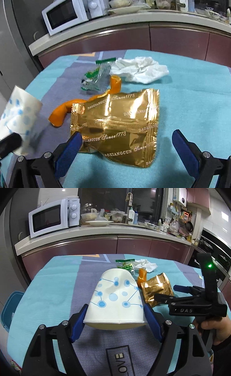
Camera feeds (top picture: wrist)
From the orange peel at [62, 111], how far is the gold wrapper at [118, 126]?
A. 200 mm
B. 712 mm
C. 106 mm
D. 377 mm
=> C.
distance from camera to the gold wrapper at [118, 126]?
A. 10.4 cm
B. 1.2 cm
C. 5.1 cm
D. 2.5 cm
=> A.
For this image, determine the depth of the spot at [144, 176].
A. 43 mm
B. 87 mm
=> B.
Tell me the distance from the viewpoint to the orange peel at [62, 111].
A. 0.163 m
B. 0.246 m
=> A.
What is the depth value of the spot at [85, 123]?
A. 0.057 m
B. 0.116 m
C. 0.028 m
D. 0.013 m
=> B.
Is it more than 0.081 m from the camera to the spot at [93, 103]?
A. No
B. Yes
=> B.
